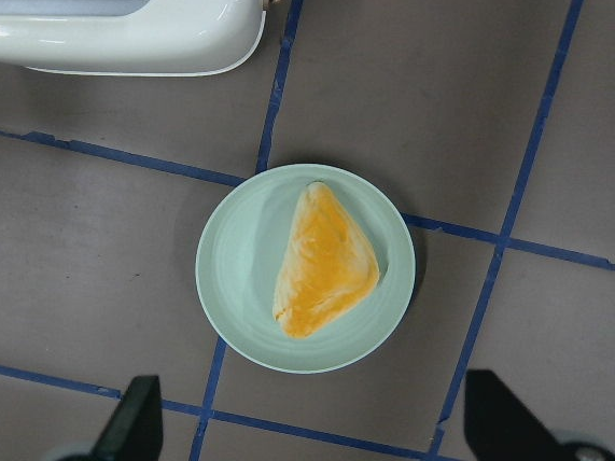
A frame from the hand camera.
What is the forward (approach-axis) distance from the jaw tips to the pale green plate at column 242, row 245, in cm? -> 29.6 cm
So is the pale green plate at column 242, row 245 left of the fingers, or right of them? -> left
